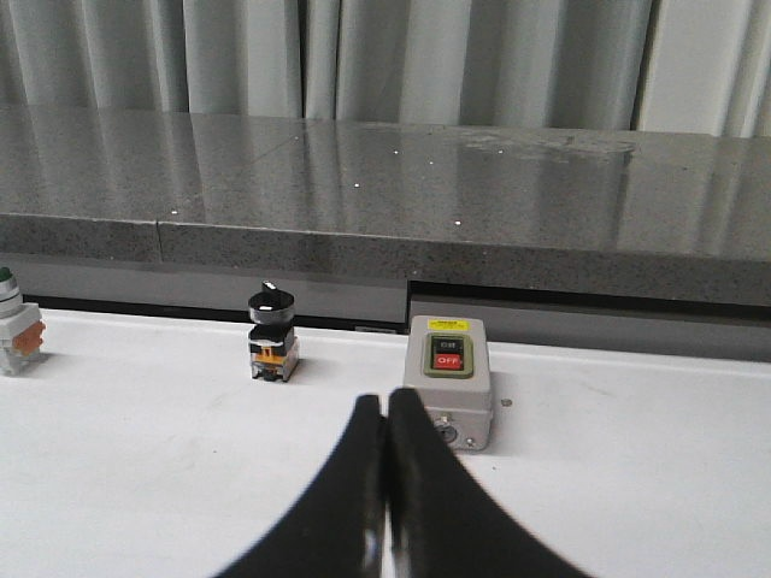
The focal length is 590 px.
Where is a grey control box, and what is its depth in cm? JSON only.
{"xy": [448, 364], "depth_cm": 39.6}
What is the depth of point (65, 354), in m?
0.497
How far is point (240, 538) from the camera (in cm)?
32.8
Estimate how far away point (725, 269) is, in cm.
46.3
